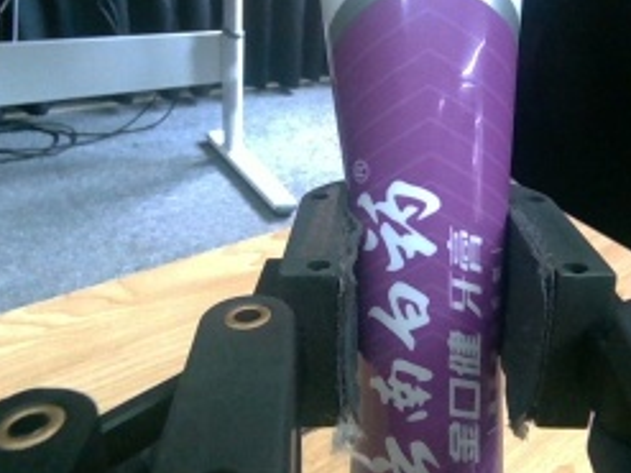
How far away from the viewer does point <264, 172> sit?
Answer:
Somewhere near 1.64 m.
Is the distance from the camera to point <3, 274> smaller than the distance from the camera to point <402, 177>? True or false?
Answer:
false
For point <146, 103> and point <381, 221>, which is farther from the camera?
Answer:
That would be point <146, 103>.
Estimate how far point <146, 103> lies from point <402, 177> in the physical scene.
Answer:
Straight line: 2.16 m.
